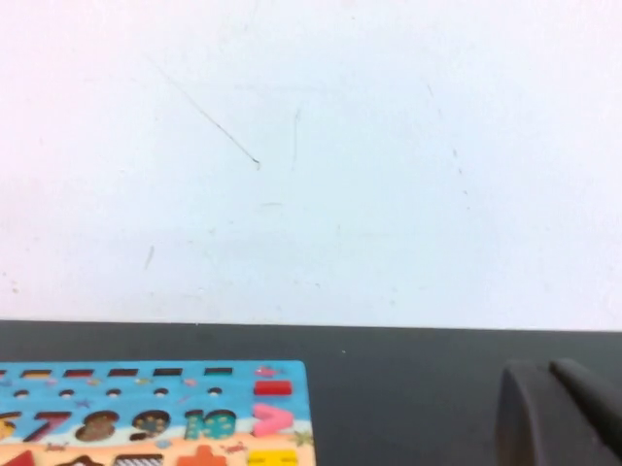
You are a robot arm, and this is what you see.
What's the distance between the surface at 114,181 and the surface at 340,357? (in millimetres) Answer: Looks like 273 millimetres.
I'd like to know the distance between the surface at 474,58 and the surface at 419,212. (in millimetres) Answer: It's about 148 millimetres.
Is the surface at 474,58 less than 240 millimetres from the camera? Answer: No.
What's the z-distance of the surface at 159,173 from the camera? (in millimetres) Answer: It's roughly 564 millimetres from the lens.
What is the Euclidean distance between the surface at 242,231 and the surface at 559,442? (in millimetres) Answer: Around 508 millimetres, point to point.
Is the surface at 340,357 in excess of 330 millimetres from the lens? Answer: Yes.
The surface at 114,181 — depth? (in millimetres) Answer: Roughly 567 millimetres from the viewpoint.
